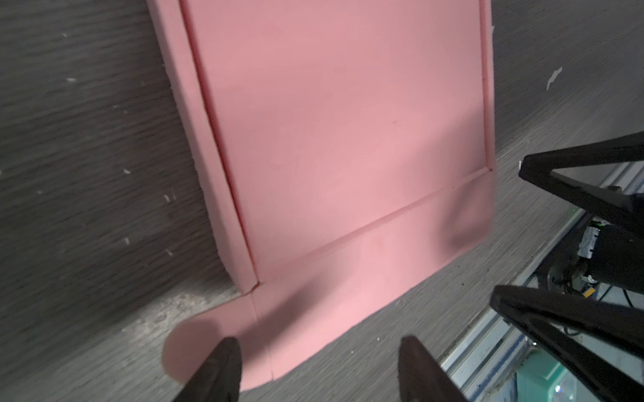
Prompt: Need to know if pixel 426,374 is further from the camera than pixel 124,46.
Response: no

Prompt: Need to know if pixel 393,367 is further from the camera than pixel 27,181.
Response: yes

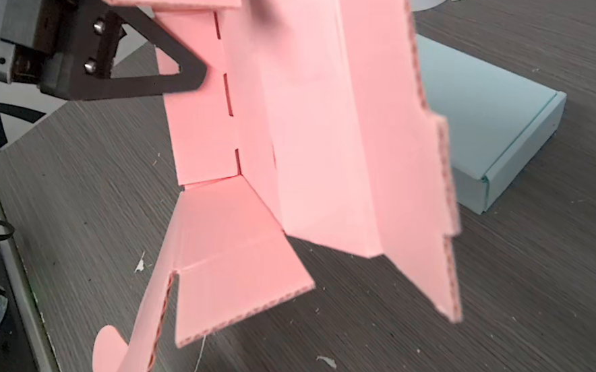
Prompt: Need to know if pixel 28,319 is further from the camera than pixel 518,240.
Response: yes

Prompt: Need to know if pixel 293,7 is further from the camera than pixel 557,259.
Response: no

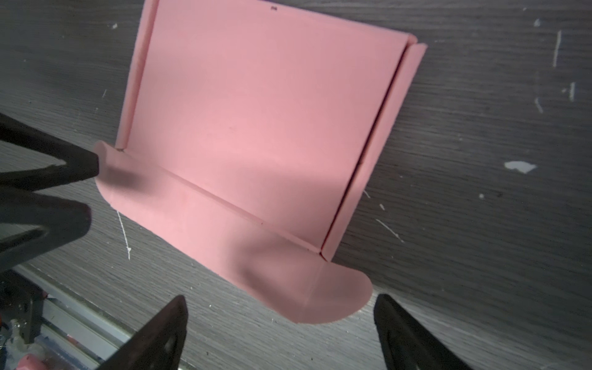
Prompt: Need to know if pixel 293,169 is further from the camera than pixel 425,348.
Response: yes

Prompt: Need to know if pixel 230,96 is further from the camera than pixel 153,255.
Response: no

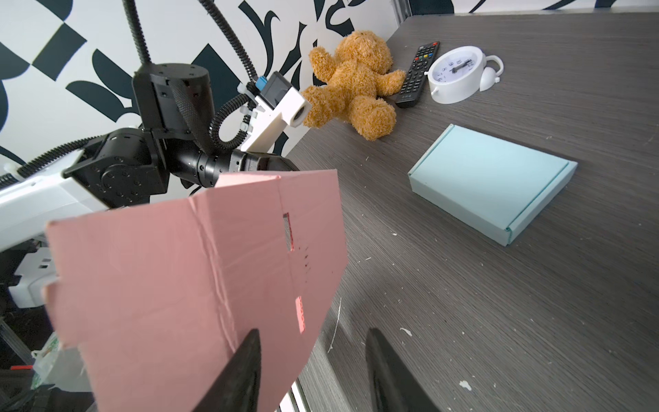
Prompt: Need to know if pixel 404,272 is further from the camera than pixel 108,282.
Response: yes

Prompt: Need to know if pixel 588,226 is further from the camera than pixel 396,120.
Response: no

